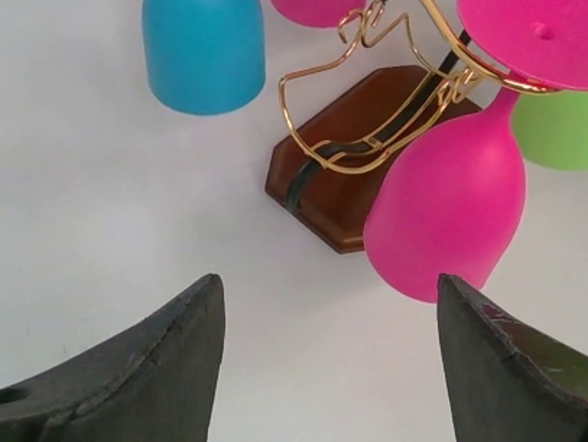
Depth to point (x=318, y=116), please. Tell me briefly.

535mm.

Determine whether the rack at (x=343, y=211) is positioned farther from the camera than point (x=0, y=396). Yes or no?

yes

Report the depth difference of point (x=93, y=7) with respect to point (x=198, y=249). Tell me briefly.

150mm farther.

At what distance from the camera does point (x=250, y=208) appear? Tell me briefly.

It's 490mm away.

